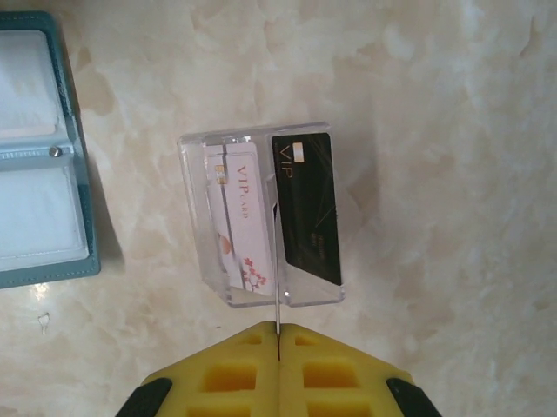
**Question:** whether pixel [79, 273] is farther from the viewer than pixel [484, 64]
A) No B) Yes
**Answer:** A) No

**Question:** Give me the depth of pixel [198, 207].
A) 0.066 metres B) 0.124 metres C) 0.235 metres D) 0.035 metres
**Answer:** C) 0.235 metres

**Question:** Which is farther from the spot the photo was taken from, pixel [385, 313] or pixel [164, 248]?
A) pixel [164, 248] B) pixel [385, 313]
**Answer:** B) pixel [385, 313]

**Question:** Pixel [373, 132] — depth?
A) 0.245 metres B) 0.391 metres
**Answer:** A) 0.245 metres

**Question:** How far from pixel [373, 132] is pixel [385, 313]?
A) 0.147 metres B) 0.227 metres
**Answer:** A) 0.147 metres

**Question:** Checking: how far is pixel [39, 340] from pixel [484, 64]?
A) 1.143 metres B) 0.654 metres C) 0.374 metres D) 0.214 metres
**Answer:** C) 0.374 metres

